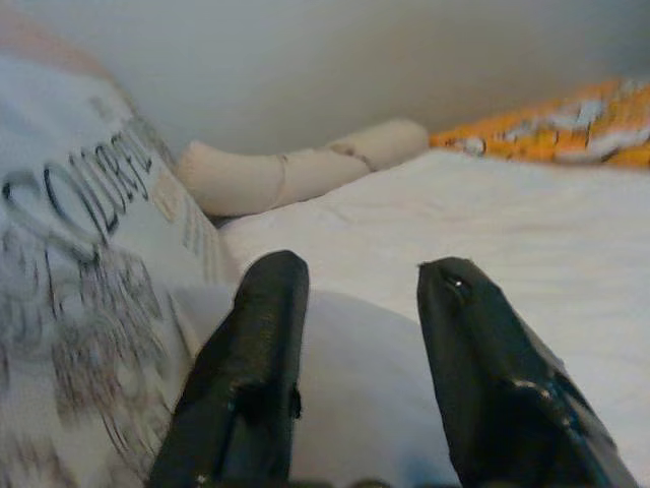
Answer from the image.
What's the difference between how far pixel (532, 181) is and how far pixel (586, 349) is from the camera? 0.42 meters more distance.
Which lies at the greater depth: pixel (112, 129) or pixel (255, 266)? Pixel (112, 129), it's more distant.
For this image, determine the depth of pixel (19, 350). Depth: 0.13 meters.
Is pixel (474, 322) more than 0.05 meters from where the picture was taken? yes
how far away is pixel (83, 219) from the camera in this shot 0.23 meters or so.
